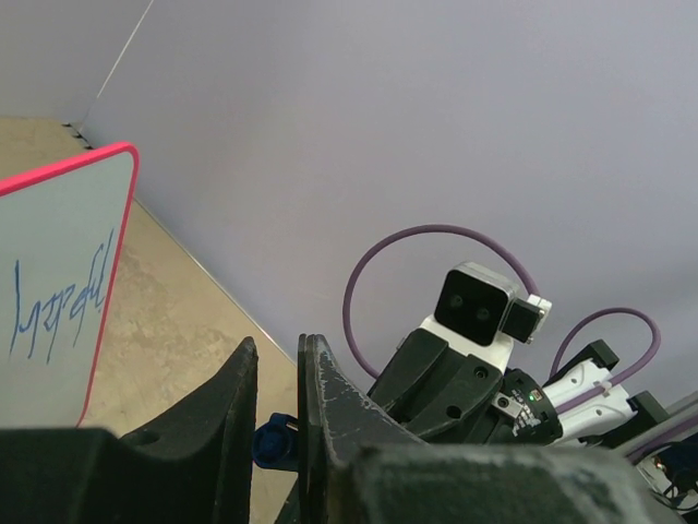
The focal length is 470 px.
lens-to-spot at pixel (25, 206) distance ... 0.220 metres
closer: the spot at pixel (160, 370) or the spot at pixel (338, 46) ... The spot at pixel (160, 370)
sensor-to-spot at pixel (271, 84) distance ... 0.746 metres
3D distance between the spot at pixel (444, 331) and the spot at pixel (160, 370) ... 0.420 metres
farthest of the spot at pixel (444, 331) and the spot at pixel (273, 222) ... The spot at pixel (273, 222)
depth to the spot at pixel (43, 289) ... 0.269 metres
